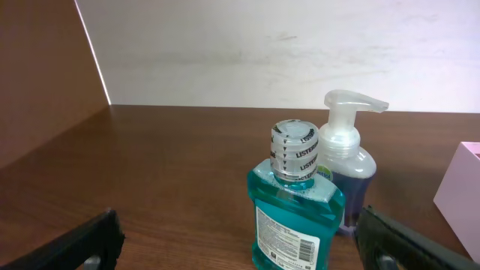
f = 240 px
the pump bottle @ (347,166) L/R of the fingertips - right
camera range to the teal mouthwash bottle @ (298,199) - 6.6 inches
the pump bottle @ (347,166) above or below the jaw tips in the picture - above
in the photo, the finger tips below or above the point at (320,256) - above
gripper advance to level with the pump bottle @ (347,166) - 5.1 inches
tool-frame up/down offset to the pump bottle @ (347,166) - down by 2.3 inches
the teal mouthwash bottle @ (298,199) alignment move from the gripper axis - right by 1.6 inches, down by 1.6 inches
